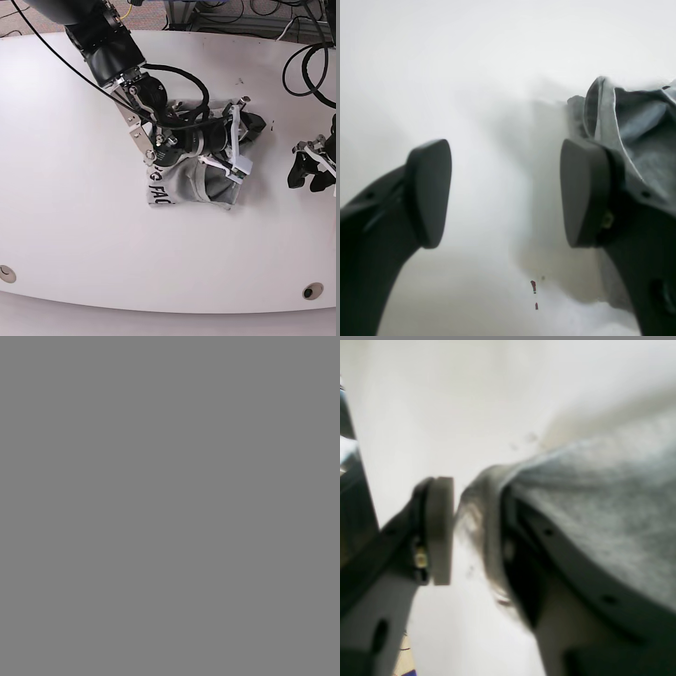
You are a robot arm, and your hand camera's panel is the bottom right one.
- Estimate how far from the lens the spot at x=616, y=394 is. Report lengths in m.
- approximately 0.193 m
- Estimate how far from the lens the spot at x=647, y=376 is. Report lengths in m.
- approximately 0.188 m
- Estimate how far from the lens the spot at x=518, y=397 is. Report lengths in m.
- approximately 0.220 m
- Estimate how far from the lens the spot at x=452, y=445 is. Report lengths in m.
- approximately 0.240 m
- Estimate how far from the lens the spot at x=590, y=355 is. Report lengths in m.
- approximately 0.203 m
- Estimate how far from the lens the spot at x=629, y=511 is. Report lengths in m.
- approximately 0.160 m
